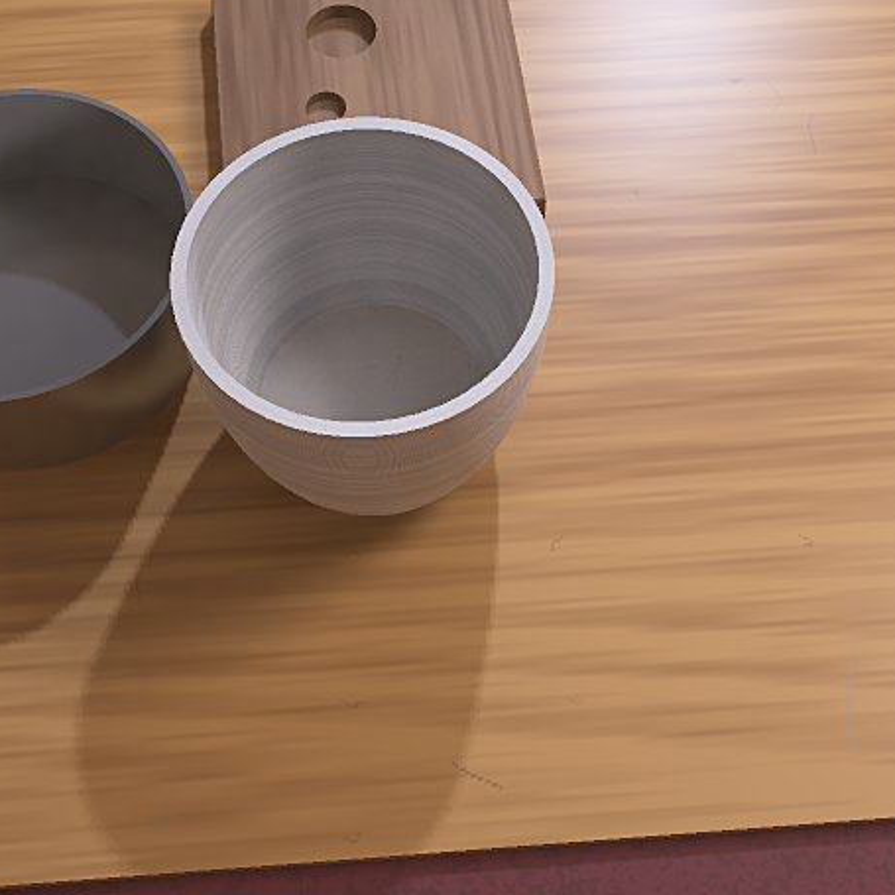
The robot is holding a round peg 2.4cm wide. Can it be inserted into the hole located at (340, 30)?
No
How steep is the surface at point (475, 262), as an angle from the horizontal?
79°
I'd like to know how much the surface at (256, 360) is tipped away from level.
71°
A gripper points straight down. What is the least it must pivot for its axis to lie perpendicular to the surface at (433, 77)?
0°
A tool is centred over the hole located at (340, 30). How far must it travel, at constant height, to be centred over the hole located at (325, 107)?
2.4cm
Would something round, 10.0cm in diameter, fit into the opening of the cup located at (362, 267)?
No
